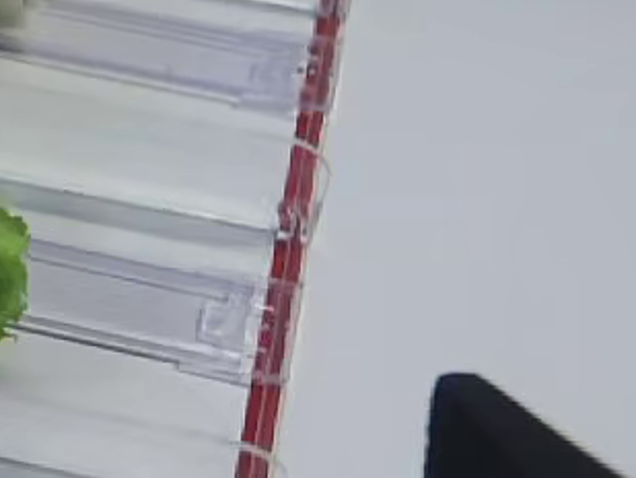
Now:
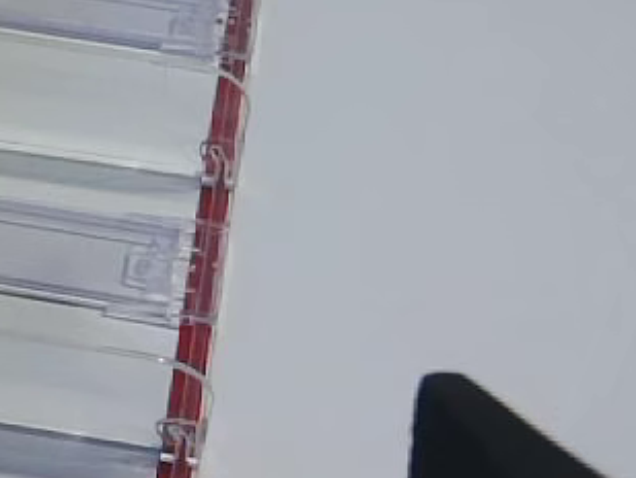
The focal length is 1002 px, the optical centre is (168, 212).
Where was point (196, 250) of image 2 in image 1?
[269, 308]
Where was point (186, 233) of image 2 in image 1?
[259, 290]
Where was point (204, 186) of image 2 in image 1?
[279, 241]
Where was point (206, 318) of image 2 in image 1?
[277, 378]
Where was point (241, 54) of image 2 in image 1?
[320, 106]
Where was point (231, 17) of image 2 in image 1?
[312, 67]
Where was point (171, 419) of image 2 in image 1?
out of view
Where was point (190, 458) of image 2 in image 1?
out of view
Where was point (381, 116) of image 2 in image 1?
[457, 174]
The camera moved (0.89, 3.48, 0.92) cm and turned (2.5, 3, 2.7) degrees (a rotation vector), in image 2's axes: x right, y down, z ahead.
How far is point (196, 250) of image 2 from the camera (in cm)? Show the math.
Match in image 1: (269, 308)
Lens distortion: small
Without the rotation = (269, 308) rotated by (-2.5, -3, -2.7) degrees = (222, 348)
Shift in y = 348 - 250 = 98 px
Pixels from centre = 348 - 212 = 136 px
Depth = (focal length × move down - pixels from centre × move ahead) / shift = (1002 × 3.48 - 136 × 0.92) / 98 = (3486.96 - 125.12) / 98 = 3361.84 / 98 = 34.3 cm
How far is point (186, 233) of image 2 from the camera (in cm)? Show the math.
Match in image 1: (259, 290)
Lens distortion: small
Without the rotation = (259, 290) rotated by (-2.5, -3, -2.7) degrees = (211, 331)
Shift in y = 331 - 233 = 98 px
Pixels from centre = 331 - 212 = 119 px
Depth = (focal length × move down - pixels from centre × move ahead) / shift = (1002 × 3.48 - 119 × 0.92) / 98 = (3486.96 - 109.48) / 98 = 3377.48 / 98 = 34.5 cm
